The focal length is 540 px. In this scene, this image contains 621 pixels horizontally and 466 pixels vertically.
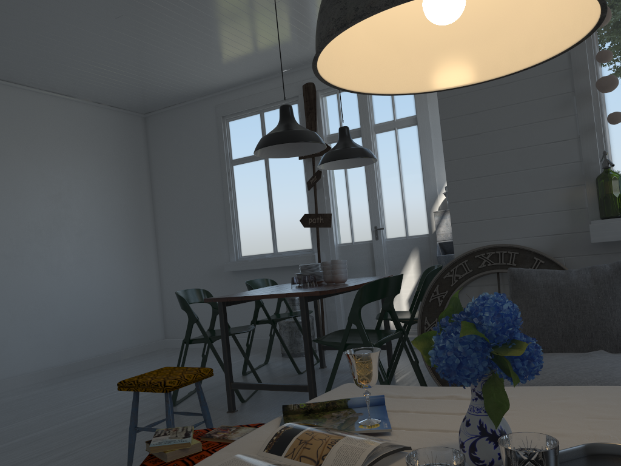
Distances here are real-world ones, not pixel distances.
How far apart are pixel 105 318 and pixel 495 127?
232 inches

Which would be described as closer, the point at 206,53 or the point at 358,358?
the point at 358,358

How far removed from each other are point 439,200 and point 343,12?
213 inches

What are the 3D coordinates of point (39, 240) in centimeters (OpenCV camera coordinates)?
(-339, -3, 673)

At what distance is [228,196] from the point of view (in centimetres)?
769

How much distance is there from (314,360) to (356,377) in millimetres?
4828

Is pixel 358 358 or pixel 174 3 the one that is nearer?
pixel 358 358

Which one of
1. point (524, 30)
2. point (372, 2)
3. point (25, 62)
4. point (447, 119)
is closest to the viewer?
point (372, 2)

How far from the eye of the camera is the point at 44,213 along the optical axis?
6.82 metres

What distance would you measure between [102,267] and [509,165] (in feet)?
19.1

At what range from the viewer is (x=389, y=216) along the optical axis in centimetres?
658

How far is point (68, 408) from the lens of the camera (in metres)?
5.01

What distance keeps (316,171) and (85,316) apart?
3.64m

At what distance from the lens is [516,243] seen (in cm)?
359

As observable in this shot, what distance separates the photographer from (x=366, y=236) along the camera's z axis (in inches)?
265

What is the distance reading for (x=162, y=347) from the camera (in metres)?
8.30

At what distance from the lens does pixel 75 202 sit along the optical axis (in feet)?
23.7

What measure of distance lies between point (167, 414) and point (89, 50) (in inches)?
177

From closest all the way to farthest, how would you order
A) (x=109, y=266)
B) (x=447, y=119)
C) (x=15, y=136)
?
(x=447, y=119) < (x=15, y=136) < (x=109, y=266)

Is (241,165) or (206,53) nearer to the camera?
(206,53)

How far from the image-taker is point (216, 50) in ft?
20.5

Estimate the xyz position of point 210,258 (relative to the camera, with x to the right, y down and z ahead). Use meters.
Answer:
(-1.47, 0.23, 7.90)

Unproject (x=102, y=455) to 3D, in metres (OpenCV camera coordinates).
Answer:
(-1.39, 1.42, 3.59)
